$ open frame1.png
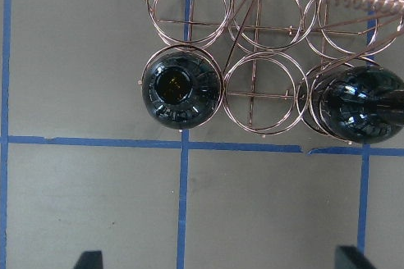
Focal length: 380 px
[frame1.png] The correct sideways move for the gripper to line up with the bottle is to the right.
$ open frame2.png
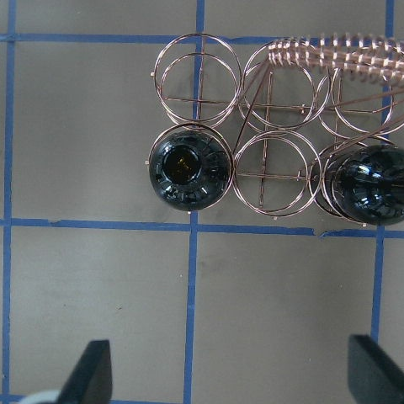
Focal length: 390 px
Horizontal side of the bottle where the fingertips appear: left
